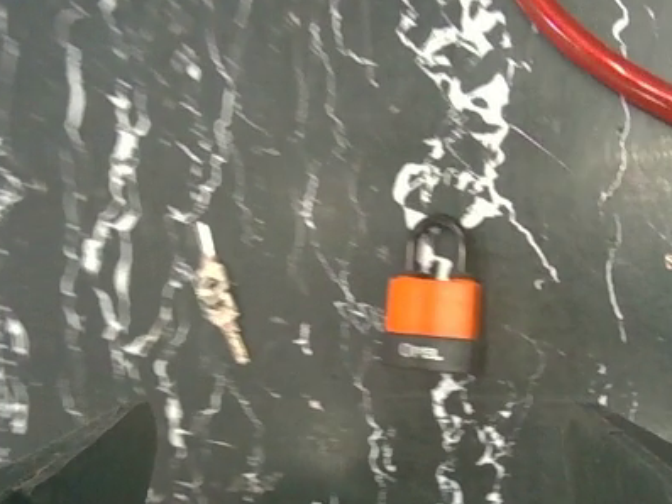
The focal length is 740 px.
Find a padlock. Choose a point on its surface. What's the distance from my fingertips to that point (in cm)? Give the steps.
Where the fingertips would meet: pixel (359, 419), depth ≈ 14.9 cm
Padlock: pixel (434, 300), depth ≈ 32.9 cm
Ahead = object depth - fingertip depth = 32.9 - 14.9 = 18.0 cm
Right of the fingertips ≈ 3.1 cm
Down from the fingertips ≈ -3.0 cm
Straight-line distance = √(ahead² + right² + down²) = √(18.0² + 3.1² + (-3.0)²) = 18.5 cm
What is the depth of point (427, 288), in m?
0.332
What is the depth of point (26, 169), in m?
0.474
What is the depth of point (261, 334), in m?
0.399
